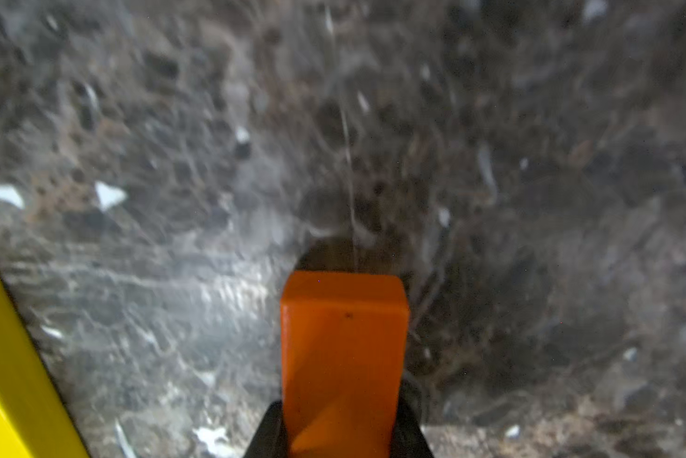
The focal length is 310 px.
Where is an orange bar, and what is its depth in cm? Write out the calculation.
Location: (344, 312)
Edge pixels: (283, 388), (398, 388)
Apparent size = 398 - 283 = 115 px
True size: about 2.8 cm
Distance from the camera = focal length * true size / apparent size = 310 * 2.8 / 115 = 7.5 cm
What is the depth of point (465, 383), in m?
0.091
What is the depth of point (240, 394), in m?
0.099
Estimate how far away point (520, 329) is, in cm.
8.3
